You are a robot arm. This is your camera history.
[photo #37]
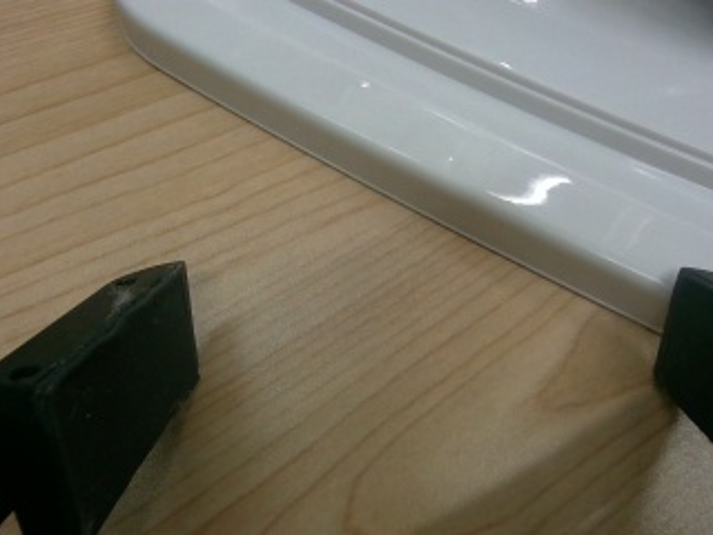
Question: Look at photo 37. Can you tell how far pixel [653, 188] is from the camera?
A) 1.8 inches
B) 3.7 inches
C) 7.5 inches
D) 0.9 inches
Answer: B)

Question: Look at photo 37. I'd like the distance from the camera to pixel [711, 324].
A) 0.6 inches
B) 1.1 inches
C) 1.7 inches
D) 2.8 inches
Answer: D)

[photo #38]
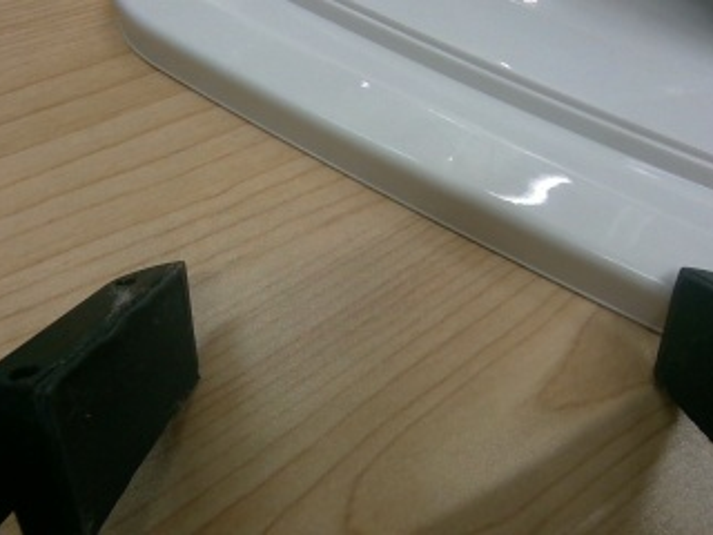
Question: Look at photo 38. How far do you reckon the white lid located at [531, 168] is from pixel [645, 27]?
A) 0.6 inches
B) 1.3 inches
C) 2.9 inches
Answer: C)

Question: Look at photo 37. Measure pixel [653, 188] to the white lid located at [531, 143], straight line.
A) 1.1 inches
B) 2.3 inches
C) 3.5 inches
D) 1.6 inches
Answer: A)

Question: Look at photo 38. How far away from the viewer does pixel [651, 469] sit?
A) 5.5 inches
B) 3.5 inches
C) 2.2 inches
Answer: B)

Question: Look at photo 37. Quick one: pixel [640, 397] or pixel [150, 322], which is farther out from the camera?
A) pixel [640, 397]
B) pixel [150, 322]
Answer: A)

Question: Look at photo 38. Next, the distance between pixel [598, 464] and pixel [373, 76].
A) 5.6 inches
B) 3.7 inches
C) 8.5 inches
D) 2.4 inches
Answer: B)

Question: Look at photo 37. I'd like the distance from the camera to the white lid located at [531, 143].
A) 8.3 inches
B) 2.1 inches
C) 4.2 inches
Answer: C)

